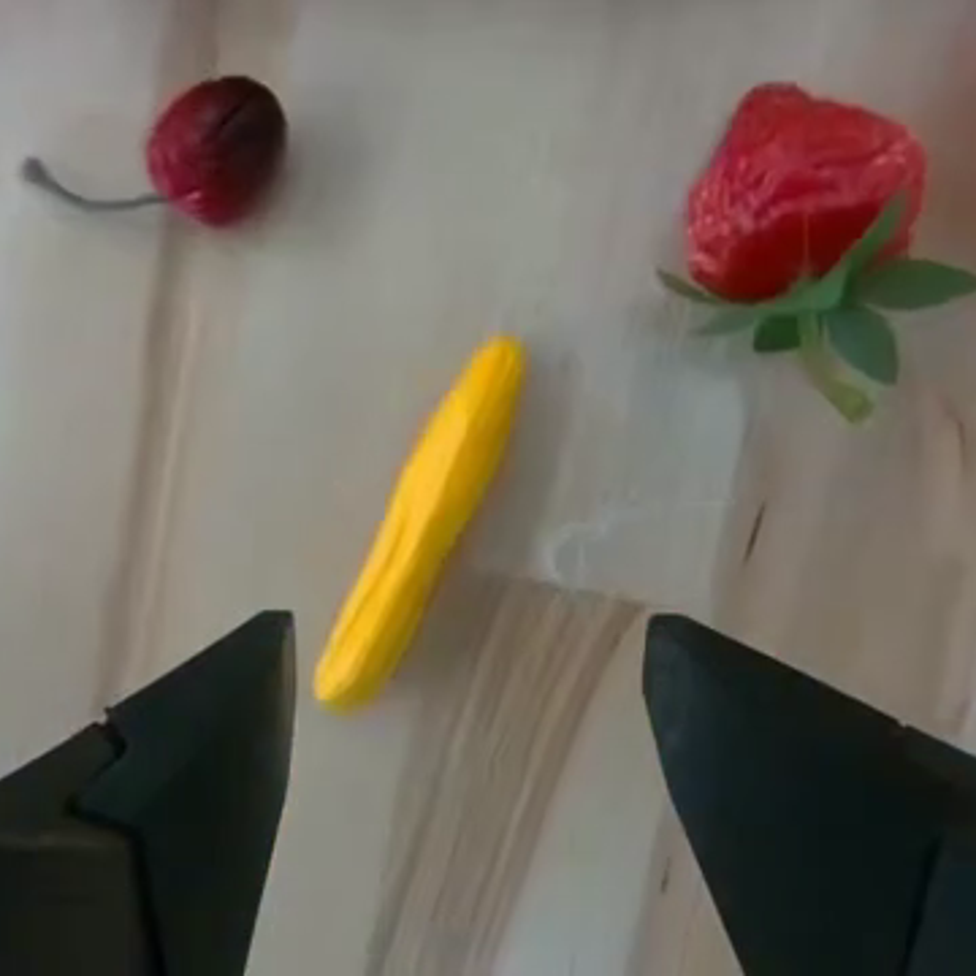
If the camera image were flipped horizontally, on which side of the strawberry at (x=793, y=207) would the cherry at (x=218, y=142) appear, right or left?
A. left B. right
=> B.
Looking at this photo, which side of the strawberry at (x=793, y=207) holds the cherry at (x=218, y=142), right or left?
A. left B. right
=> A.
